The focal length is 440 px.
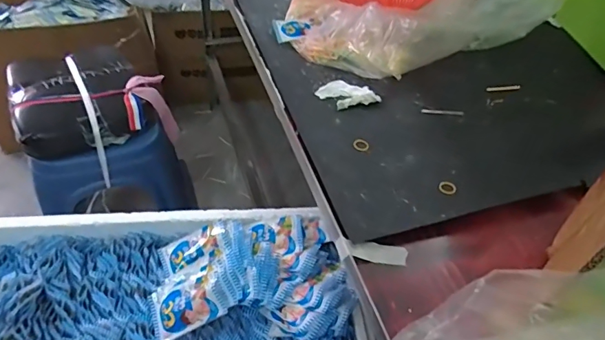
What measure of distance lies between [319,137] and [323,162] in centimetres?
5.5

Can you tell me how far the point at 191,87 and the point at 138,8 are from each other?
40.0 cm

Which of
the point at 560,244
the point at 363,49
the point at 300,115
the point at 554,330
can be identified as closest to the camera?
the point at 554,330

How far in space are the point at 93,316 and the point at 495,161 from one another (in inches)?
23.51

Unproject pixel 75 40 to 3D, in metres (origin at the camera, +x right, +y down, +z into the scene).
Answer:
(-0.671, -0.383, 1.307)

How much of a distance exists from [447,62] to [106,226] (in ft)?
2.119

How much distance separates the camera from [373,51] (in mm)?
732

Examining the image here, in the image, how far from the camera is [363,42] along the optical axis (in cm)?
73.8

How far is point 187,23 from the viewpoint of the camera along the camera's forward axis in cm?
149.9

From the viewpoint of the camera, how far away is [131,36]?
132.3cm

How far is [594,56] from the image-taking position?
87.9cm

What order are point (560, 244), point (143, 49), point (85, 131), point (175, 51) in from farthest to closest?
point (175, 51)
point (143, 49)
point (85, 131)
point (560, 244)

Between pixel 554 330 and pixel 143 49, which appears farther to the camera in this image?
pixel 143 49

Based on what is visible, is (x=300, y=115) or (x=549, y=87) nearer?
(x=300, y=115)

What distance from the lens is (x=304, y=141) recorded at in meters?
0.624

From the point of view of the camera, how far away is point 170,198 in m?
1.127

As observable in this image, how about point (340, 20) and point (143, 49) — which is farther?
point (143, 49)

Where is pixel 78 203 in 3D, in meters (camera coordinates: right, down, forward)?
(-0.483, 0.072, 0.955)

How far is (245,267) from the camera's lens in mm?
608

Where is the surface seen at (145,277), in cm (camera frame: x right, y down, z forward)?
(-23.0, 15.7, 65.0)

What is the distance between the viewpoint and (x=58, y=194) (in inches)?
36.99

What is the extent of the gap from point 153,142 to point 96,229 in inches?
13.23

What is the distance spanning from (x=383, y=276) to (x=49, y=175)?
0.755m
